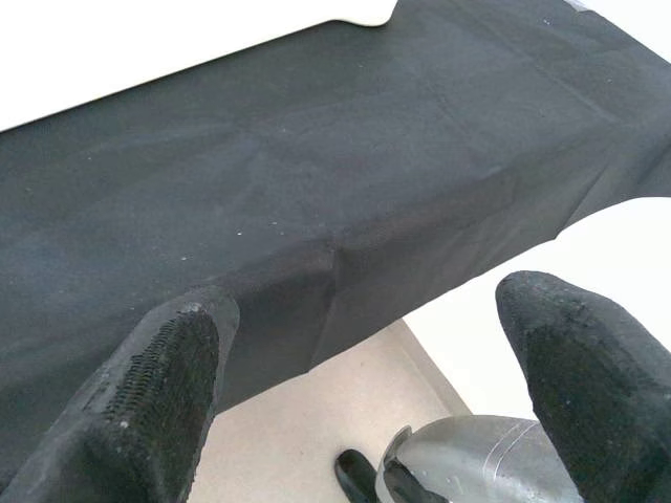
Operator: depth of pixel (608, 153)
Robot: 334 millimetres
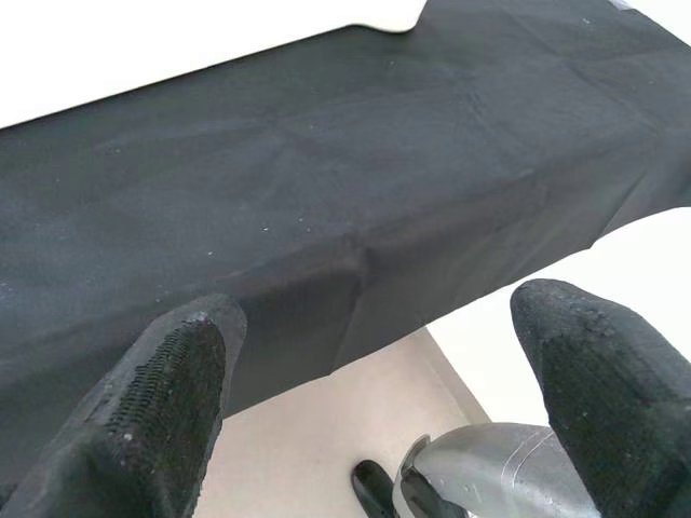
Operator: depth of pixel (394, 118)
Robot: 271 millimetres
